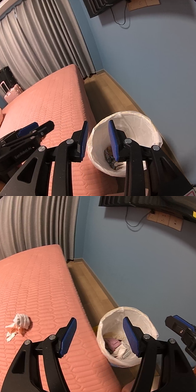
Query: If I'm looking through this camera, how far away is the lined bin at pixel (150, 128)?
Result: 0.286 m or so.
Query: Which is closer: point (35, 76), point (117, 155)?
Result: Point (117, 155), I think.
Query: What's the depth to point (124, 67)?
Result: Estimated at 0.889 m.
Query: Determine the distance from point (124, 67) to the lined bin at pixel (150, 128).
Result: Somewhere around 0.741 m.
